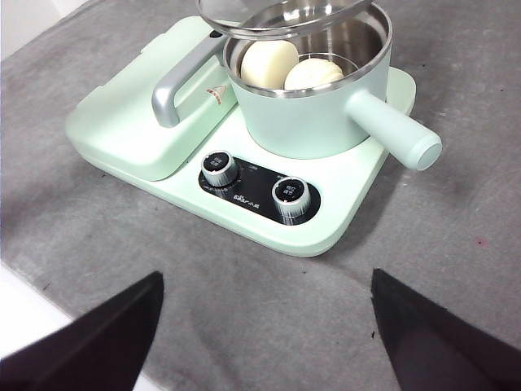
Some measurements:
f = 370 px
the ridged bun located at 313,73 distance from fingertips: 26.8 centimeters
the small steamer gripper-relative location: right: 3.7 centimeters; up: 2.1 centimeters; forward: 22.1 centimeters
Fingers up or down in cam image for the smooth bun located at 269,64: up
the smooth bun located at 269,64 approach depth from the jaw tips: 28.2 centimeters
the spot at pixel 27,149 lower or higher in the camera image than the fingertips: higher
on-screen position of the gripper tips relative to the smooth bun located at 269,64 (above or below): below
